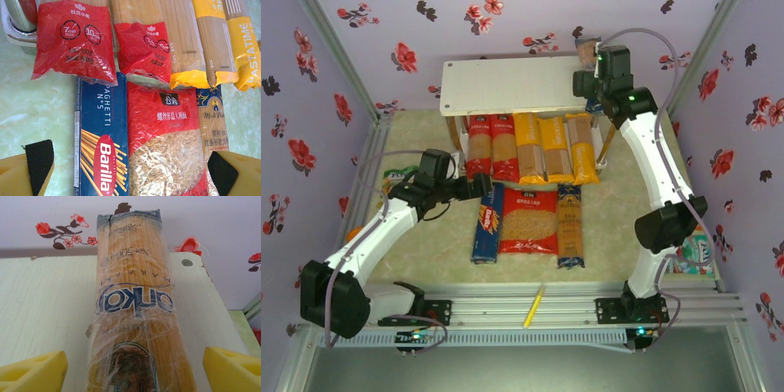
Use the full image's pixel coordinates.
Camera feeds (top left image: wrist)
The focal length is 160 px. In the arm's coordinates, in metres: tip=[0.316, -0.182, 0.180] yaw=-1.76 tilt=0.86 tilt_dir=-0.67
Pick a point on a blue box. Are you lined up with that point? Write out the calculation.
Blue box: at (100, 138)
Spot straight below the gripper: (84, 140)
Offset right in the image ≈ 0.021 m
Offset up in the image ≈ 0.001 m
Image right, in the arm's axes = (cos(yaw), sin(yaw)) = (cos(-1.76), sin(-1.76)) = (-0.188, -0.982)
Image up, in the arm's axes = (-sin(yaw), cos(yaw)) = (0.982, -0.188)
Move = offset right × image right + offset up × image up = 0.021 × (-0.188, -0.982) + 0.001 × (0.982, -0.188) = (-0.003, -0.021) m
Goal = tip + move = (0.316, -0.182) + (-0.003, -0.021) = (0.313, -0.203) m
Length of the move = √((-0.003)² + (-0.021)²) = 0.021 m
Lined up (within 0.02 m)? 0.021 ≥ 0.02, so no
